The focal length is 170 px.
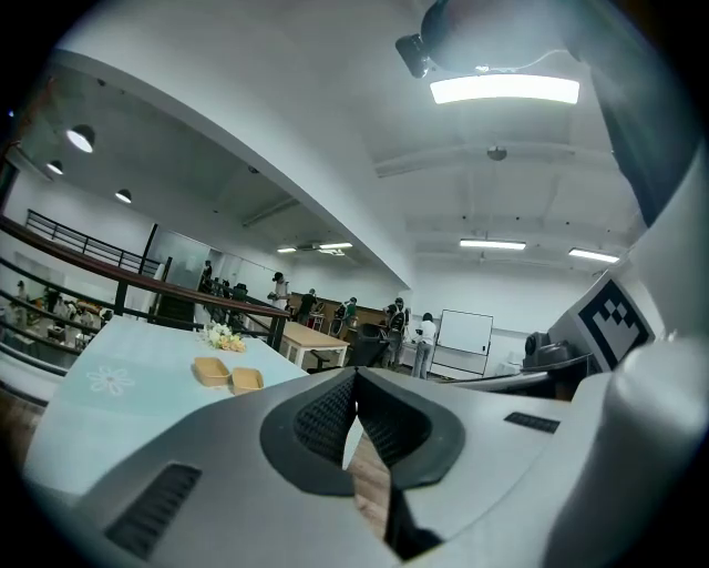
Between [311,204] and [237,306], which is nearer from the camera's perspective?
[237,306]

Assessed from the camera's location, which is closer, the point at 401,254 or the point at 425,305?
the point at 401,254

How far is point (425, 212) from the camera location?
3156 mm

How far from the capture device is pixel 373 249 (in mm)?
2572

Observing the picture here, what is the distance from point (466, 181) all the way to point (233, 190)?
5.403m

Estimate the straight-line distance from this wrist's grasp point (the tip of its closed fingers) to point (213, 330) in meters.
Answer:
1.067

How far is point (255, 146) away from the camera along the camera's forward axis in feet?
3.233

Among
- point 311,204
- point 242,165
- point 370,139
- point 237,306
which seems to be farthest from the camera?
point 242,165

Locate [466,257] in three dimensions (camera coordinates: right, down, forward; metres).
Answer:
(2.811, -0.739, 3.675)

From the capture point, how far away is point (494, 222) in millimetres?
2697

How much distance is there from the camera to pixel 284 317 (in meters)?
1.504

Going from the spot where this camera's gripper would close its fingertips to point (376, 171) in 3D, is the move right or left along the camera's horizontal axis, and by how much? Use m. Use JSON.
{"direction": "right", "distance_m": 0.357}

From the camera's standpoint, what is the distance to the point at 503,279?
326.2 cm

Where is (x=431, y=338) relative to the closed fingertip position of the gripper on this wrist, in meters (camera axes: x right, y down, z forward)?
(1.716, 1.087, 3.333)

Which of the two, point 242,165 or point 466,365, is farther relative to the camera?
point 466,365

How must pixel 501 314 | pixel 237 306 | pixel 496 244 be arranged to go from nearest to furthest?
pixel 237 306
pixel 496 244
pixel 501 314

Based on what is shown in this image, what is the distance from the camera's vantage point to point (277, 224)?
5133 mm

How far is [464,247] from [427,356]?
277.8 cm

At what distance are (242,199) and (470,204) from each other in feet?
18.684

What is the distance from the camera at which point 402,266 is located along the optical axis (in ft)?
11.980

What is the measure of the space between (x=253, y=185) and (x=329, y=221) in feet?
10.451

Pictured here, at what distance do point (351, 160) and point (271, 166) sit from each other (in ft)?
4.025

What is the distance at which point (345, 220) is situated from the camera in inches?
77.56

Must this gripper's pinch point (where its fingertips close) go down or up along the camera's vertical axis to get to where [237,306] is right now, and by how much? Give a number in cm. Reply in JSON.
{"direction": "down", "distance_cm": 9.3}

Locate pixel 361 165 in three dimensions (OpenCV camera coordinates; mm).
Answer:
(114, -1761, 2109)

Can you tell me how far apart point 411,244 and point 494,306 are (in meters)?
2.529

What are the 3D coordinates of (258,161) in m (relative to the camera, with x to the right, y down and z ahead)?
(-0.793, -1.054, 1.091)
